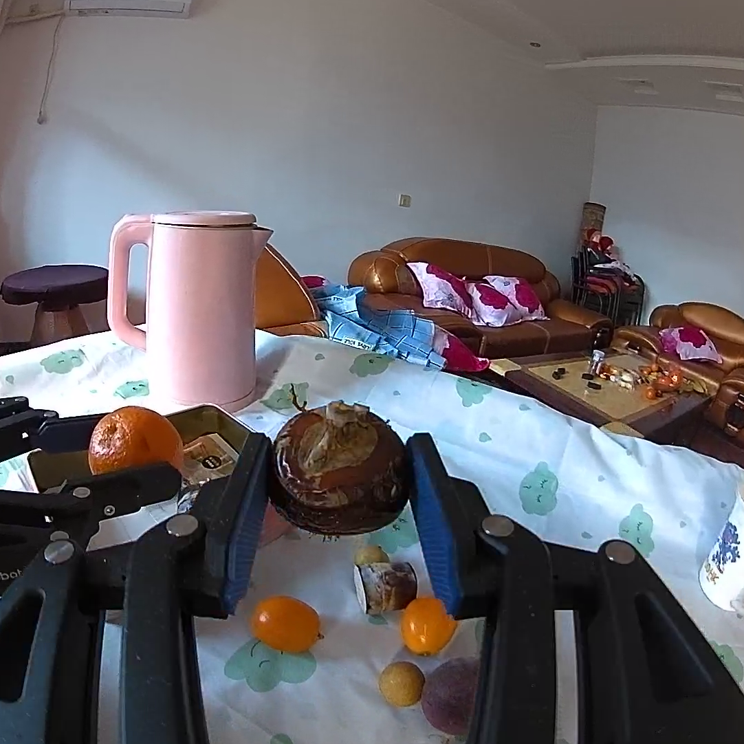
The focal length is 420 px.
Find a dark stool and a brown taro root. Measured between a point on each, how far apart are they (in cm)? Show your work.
Dark stool: pixel (57, 288), depth ≈ 166.5 cm
Brown taro root: pixel (340, 462), depth ≈ 10.2 cm
Offset across the image ≈ 133.6 cm
Depth offset = 166.5 − 10.2 = 156.3 cm
Distance = √(offset across the image² + depth offset²) = √(133.6² + 156.3²) = 205.6 cm
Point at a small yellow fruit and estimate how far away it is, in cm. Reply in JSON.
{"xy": [401, 679], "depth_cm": 17.2}
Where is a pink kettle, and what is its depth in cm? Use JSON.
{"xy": [199, 341], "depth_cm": 44.9}
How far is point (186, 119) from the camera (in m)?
2.188
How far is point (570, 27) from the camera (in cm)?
237.9
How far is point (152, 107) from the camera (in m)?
2.072
